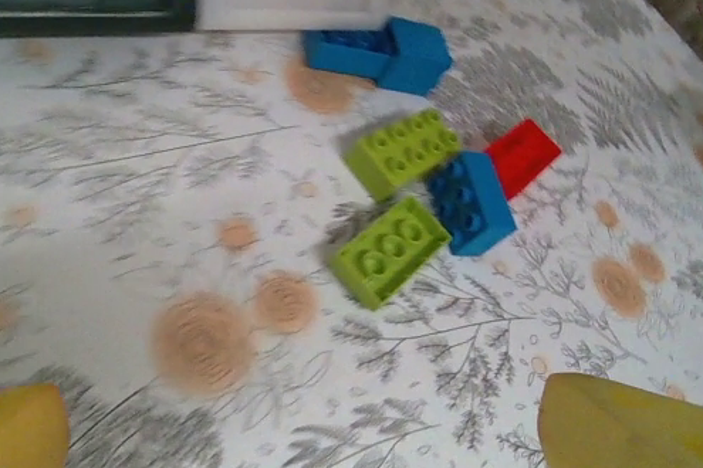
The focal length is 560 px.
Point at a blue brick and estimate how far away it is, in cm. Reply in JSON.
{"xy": [472, 202], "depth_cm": 28.3}
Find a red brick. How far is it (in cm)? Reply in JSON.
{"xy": [524, 156], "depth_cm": 32.9}
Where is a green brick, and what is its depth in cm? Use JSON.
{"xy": [404, 151], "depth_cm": 29.6}
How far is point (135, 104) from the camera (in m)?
0.27
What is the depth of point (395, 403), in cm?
24.0
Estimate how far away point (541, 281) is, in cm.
31.2
